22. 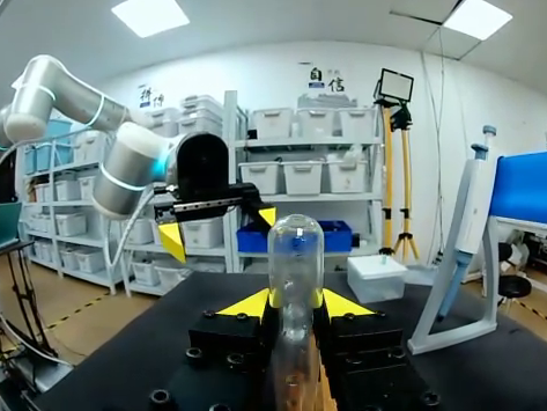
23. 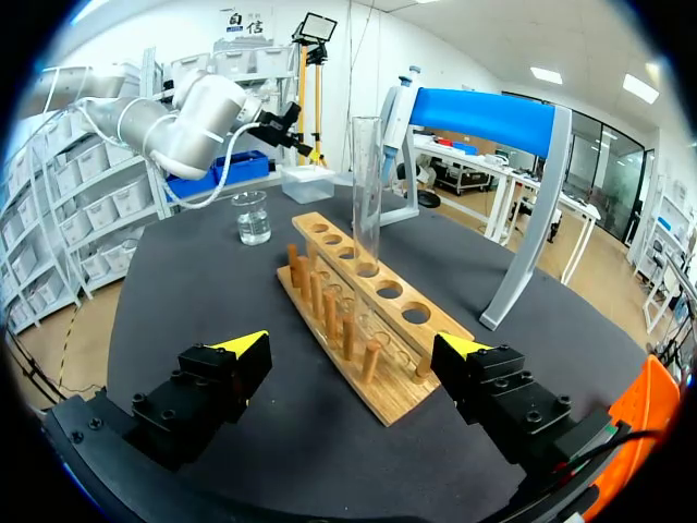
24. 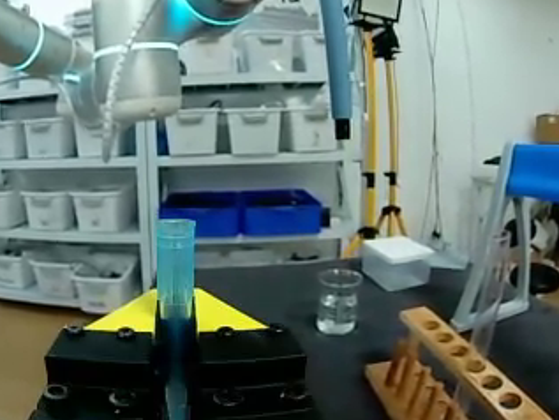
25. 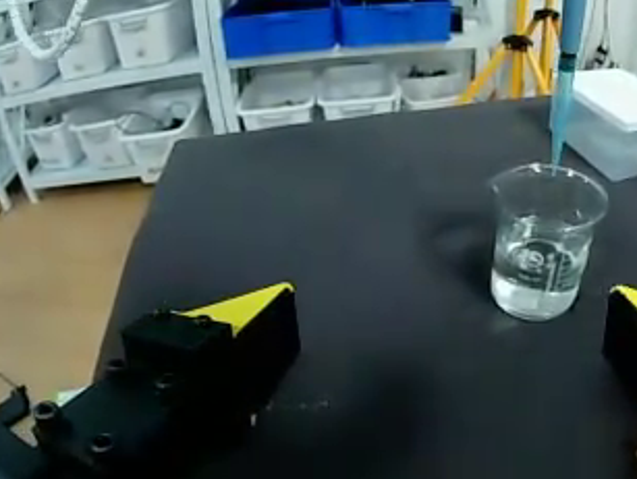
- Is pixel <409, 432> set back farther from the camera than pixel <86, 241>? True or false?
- False
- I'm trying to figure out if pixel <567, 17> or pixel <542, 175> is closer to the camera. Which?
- Pixel <567, 17>
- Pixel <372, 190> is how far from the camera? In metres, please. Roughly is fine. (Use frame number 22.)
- 2.1 m
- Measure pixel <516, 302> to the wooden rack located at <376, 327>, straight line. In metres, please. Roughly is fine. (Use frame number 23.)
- 0.2 m
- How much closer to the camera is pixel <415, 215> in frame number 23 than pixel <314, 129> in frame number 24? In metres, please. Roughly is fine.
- 1.4 m
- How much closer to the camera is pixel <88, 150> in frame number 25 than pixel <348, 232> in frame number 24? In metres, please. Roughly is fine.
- 0.3 m
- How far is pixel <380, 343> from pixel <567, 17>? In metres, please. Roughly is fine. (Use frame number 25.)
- 0.2 m
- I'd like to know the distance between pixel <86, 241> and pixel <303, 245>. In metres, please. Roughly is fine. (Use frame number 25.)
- 1.6 m
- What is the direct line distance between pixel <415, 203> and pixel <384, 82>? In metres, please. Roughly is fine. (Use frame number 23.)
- 2.7 m
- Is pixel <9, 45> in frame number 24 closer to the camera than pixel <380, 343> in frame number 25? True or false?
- False
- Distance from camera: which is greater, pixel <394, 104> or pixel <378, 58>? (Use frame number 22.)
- Pixel <378, 58>
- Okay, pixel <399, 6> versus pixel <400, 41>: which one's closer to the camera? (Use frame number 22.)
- Pixel <399, 6>
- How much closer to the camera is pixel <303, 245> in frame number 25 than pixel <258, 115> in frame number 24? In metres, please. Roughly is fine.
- 1.5 m
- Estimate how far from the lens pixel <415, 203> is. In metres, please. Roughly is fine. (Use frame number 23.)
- 0.5 m
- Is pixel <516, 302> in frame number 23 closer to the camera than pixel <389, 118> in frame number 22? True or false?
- True
